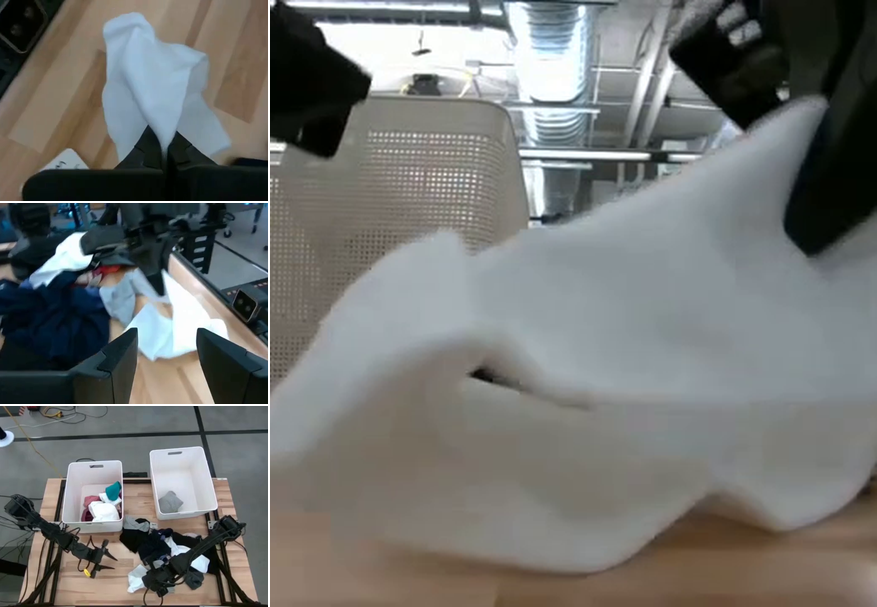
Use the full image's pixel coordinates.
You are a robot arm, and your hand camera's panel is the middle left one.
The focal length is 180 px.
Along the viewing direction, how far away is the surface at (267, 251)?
225.5 centimeters.

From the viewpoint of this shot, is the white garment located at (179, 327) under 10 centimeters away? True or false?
False.

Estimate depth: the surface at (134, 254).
24.1 centimeters.

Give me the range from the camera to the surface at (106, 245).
19.5 centimeters.

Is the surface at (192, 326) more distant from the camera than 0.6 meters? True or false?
False.

